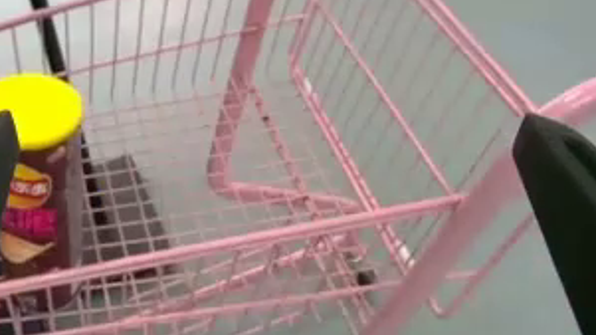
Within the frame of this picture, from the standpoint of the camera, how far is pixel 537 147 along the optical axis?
125 mm

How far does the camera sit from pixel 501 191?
455 millimetres

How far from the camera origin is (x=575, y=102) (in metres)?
0.422

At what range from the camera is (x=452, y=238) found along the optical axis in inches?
19.31

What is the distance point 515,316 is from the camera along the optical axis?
1242 millimetres

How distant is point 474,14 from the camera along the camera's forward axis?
190.7 centimetres

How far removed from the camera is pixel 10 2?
167.2cm

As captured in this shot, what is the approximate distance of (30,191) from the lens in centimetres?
43.0

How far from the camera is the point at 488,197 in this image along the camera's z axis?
0.461m
